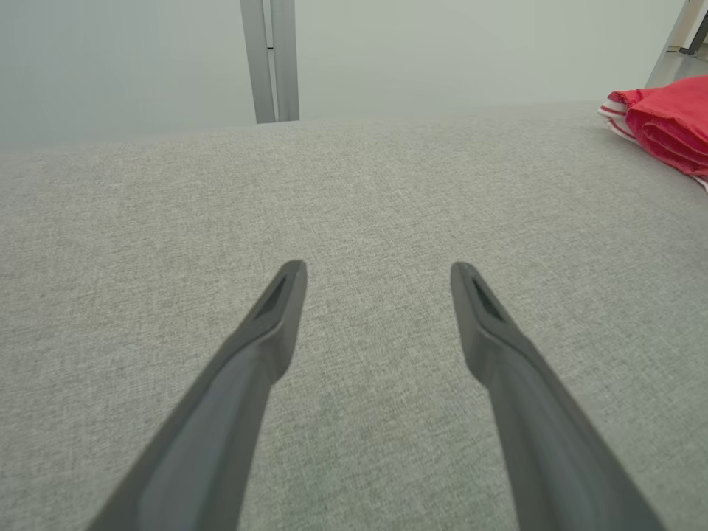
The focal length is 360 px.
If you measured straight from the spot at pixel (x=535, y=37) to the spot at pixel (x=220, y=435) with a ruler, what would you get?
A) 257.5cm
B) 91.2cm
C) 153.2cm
B) 91.2cm
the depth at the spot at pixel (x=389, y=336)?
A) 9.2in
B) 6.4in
B) 6.4in
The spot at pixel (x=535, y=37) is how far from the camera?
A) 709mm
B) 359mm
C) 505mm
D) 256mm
A) 709mm
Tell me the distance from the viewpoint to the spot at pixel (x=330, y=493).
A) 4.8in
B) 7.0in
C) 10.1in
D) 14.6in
A) 4.8in
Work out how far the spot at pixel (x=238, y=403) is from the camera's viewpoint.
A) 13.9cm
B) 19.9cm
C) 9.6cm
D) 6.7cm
D) 6.7cm
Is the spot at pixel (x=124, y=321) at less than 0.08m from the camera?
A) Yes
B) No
B) No
